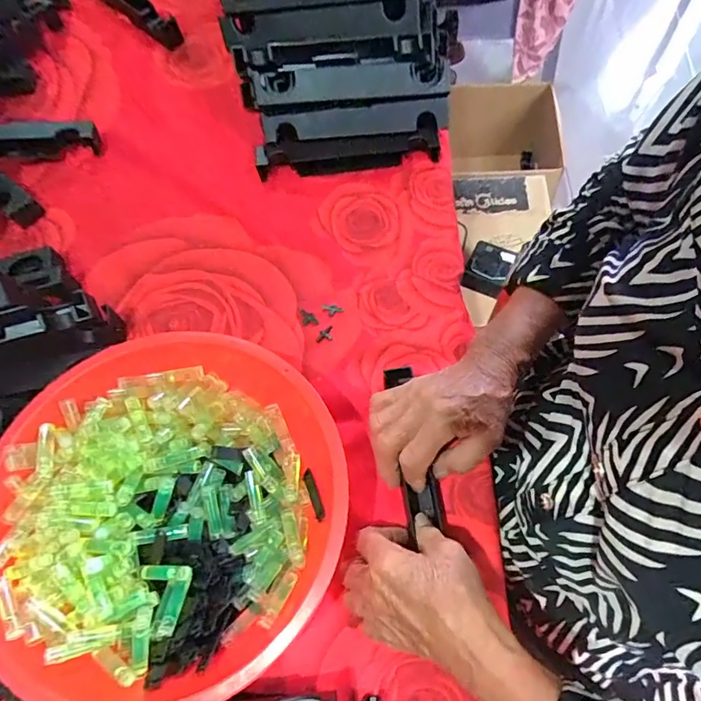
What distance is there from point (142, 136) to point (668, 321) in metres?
0.589

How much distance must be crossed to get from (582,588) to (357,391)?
0.776ft

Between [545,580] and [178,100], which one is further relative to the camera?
[178,100]

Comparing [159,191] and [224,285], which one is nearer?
[224,285]

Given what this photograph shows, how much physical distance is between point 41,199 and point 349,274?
0.354 meters

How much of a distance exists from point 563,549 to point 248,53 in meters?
0.541

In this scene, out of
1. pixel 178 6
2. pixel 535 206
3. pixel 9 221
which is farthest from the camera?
pixel 535 206

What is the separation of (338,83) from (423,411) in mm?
369

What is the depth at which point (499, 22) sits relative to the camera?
0.960 m

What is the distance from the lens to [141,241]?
21.35 inches

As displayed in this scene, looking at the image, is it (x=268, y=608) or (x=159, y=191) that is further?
(x=159, y=191)

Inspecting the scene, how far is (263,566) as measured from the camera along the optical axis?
0.342 m

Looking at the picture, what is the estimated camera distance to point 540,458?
33.5 cm

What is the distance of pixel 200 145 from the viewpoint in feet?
1.928

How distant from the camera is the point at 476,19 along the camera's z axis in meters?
0.964

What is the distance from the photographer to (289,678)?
1.115 ft

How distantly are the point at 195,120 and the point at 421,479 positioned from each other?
19.93 inches

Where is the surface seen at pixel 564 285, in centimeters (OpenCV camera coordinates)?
(17.6, -5.2, 37.8)

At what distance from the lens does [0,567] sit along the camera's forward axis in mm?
339

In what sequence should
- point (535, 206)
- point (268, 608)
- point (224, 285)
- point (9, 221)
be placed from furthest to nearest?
1. point (535, 206)
2. point (9, 221)
3. point (224, 285)
4. point (268, 608)

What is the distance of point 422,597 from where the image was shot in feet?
0.907

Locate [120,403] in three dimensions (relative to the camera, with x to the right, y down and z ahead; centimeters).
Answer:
(-17.2, 4.3, 38.8)

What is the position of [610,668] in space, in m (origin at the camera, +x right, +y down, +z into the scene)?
(0.210, 0.257, 0.344)
